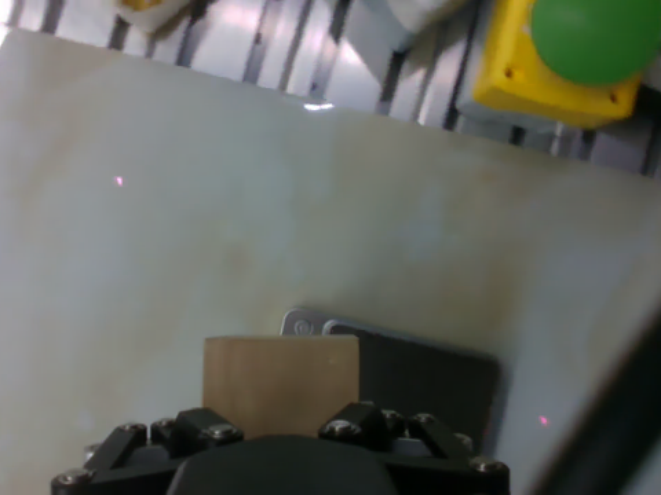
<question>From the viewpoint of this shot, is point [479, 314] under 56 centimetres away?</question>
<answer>Yep.</answer>
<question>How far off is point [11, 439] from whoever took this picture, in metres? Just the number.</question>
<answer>0.356</answer>
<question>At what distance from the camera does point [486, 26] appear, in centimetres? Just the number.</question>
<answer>36.4</answer>
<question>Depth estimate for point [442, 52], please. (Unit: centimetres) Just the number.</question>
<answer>36.5</answer>
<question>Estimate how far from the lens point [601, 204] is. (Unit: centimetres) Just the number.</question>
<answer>37.3</answer>
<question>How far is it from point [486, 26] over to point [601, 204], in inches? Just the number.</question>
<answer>4.8</answer>
